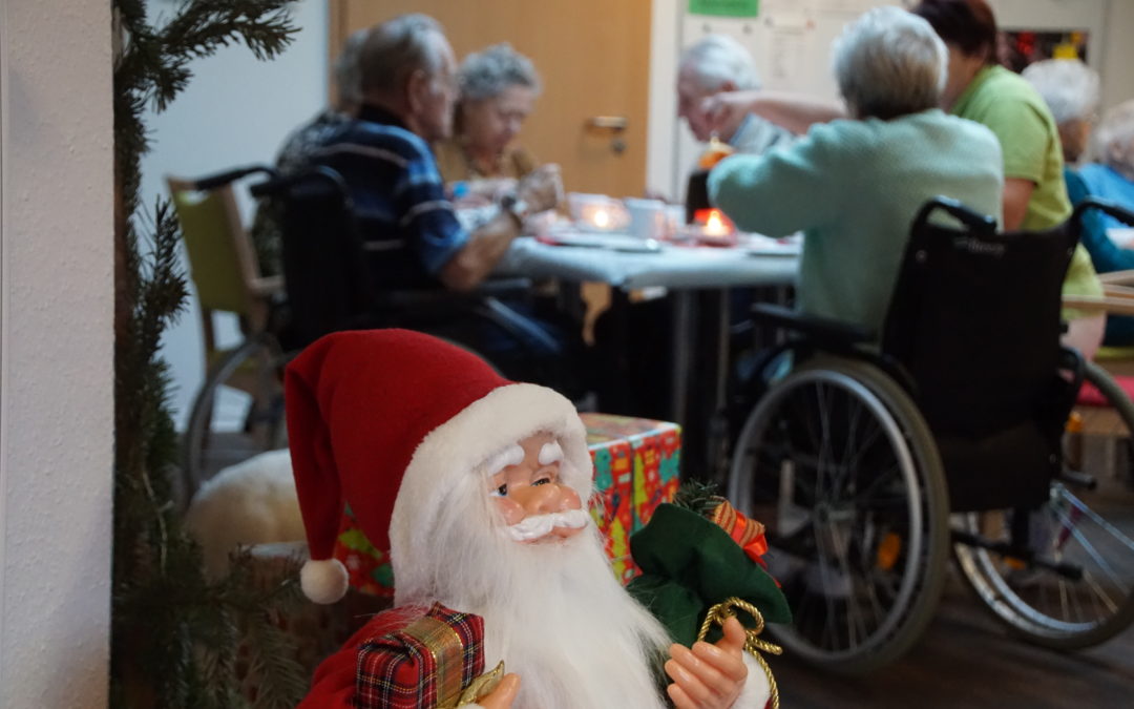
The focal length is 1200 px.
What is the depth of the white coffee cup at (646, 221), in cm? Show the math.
Endpoints: (625, 206), (667, 206)
True size: about 9.7 cm
Size in the image = 667 - 625 = 42 px
Depth = focal length * true size / size in the image = 1200 * 9.7 / 42 = 277.1 cm
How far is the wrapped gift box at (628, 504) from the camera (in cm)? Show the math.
Endpoints: (626, 416), (626, 582)
True size: about 20.5 cm
Size in the image = 582 - 416 = 166 px
Depth = focal length * true size / size in the image = 1200 * 20.5 / 166 = 148.2 cm
